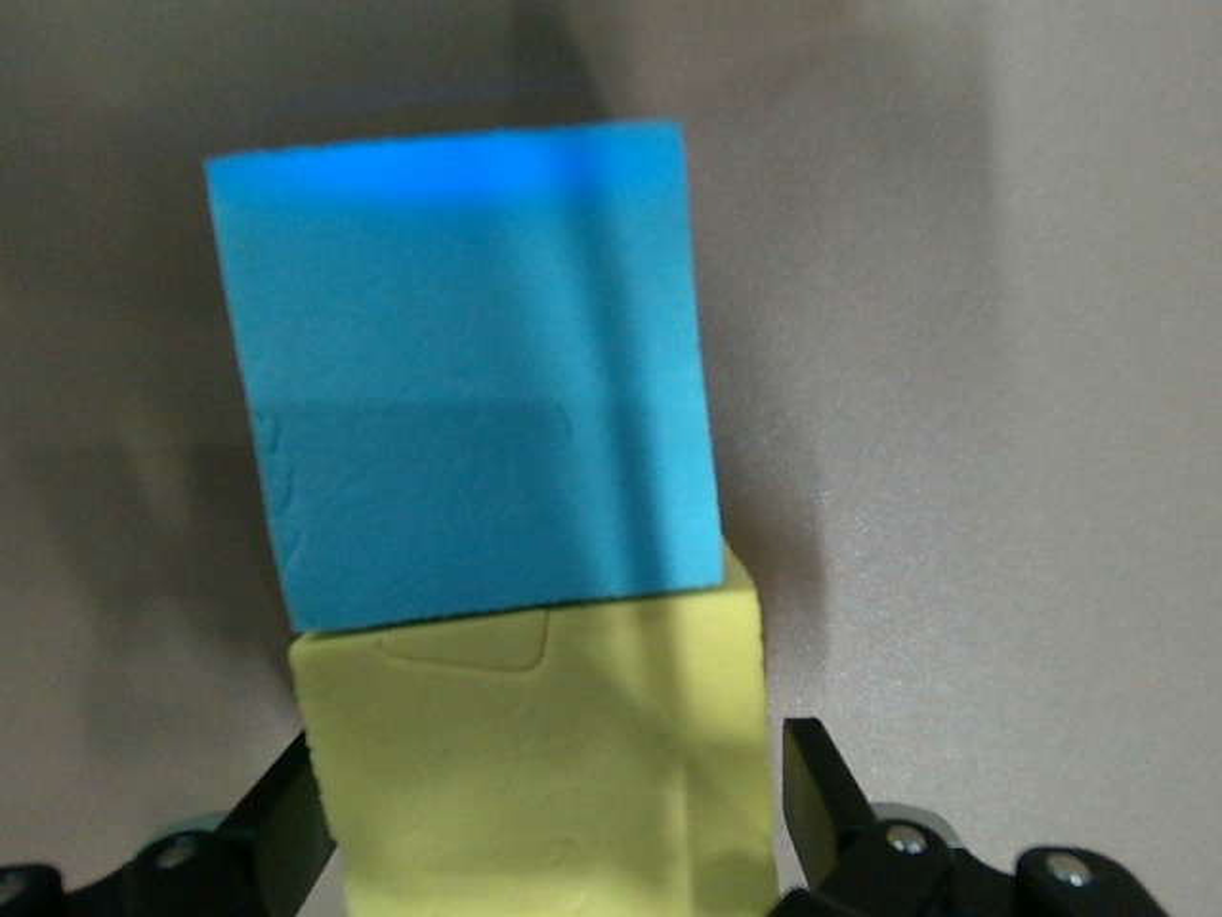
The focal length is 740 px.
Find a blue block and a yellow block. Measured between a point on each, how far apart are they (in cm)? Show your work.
Blue block: pixel (464, 310), depth ≈ 9.1 cm
Yellow block: pixel (541, 763), depth ≈ 10.2 cm
Offset in the image plane ≈ 6.1 cm
Depth offset = 10.2 - 9.1 = 1.1 cm
Distance = sqrt(offset in the image plane^2 + depth offset^2) = sqrt(6.1^2 + 1.1^2) = 6.2 cm
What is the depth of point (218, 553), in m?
0.157
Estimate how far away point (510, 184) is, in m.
0.089
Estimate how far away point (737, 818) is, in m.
0.105
